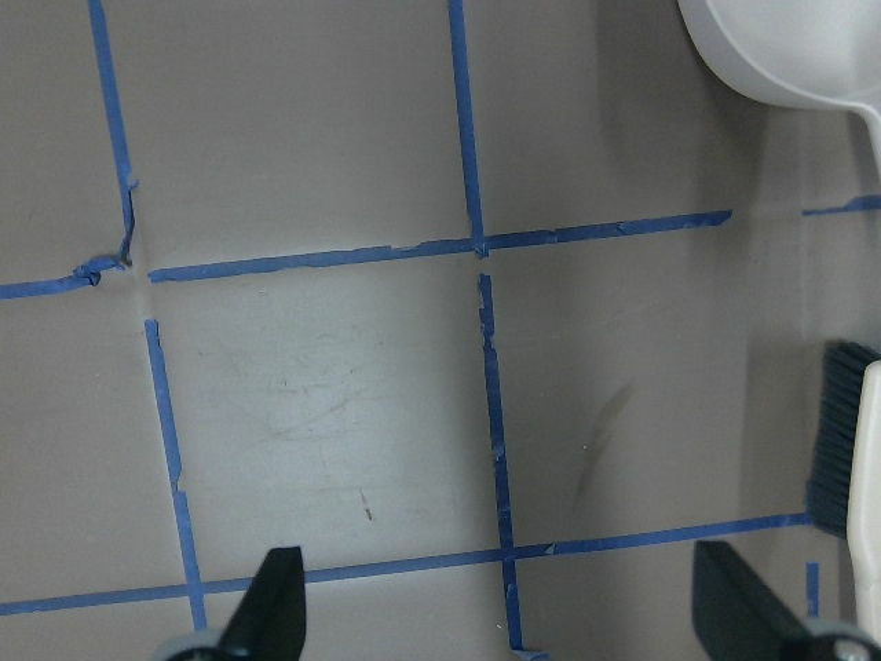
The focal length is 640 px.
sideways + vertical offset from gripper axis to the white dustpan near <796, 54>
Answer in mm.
231 millimeters to the right; 218 millimeters up
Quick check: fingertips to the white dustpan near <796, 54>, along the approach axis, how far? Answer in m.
around 0.313 meters
